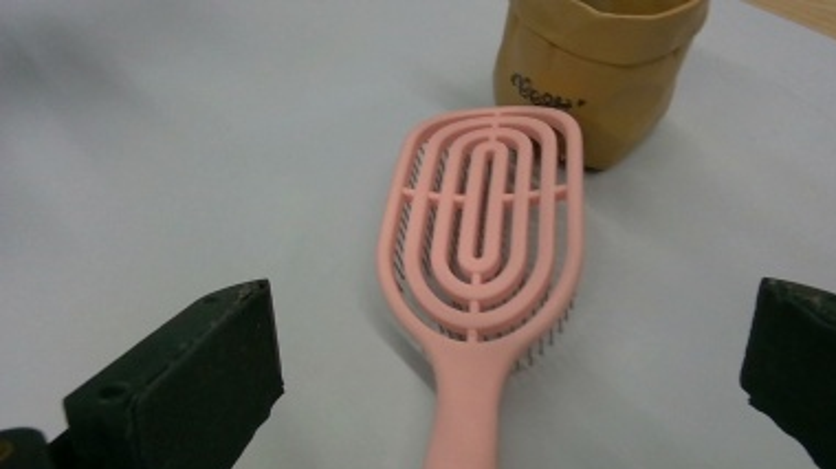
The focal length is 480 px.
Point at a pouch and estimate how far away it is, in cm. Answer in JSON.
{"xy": [595, 67], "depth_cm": 18.1}
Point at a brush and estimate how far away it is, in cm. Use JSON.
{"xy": [485, 252], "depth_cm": 16.6}
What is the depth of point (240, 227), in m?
0.22
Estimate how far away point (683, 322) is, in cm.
18.5
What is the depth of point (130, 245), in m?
0.21
